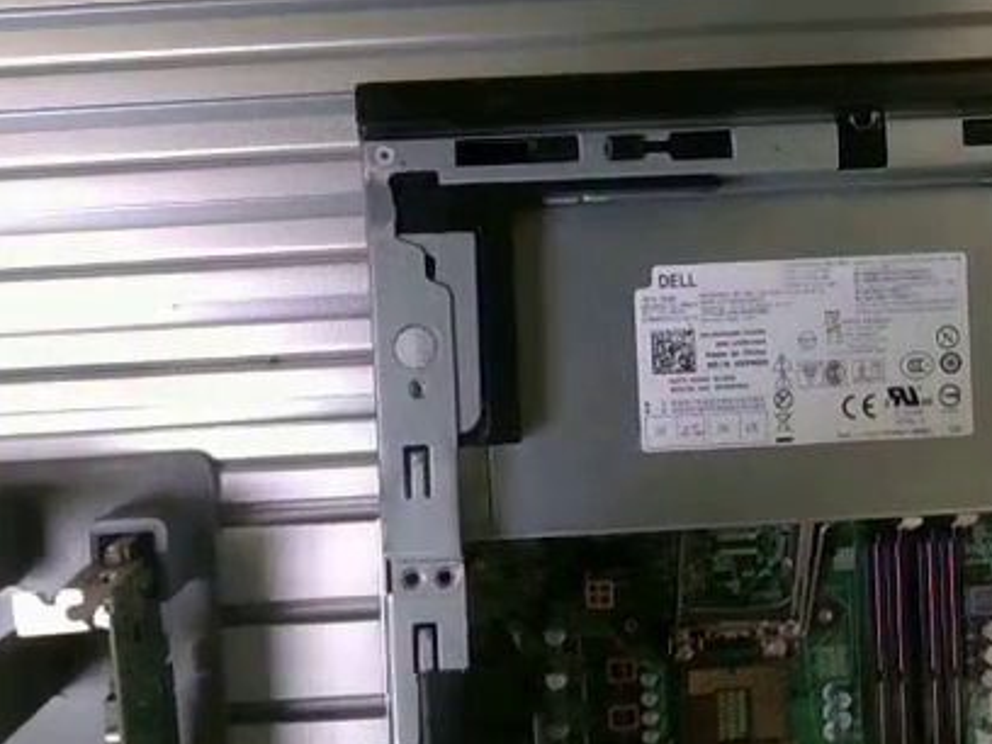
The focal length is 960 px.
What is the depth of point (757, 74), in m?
0.21
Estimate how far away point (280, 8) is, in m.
0.37
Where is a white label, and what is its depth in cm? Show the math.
Position in the image: (784, 351)
Edge pixels: (637, 360), (970, 344)
Apparent span = sqrt((970 - 637)^2 + (360 - 344)^2) = 333 px
Actual span ≈ 7.8 cm
Depth = focal length * actual span / apparent span = 960 * 7.8 / 333 = 22.5 cm
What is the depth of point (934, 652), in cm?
36.0
